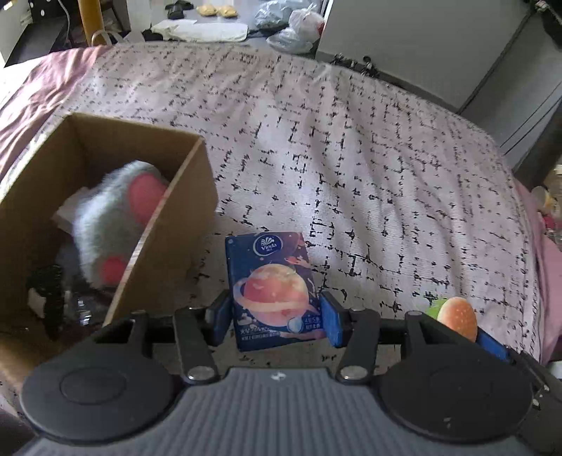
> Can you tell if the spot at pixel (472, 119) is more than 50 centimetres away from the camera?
Yes.
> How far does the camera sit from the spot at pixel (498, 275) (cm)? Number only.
25.6
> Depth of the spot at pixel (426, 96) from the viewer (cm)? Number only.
114.0
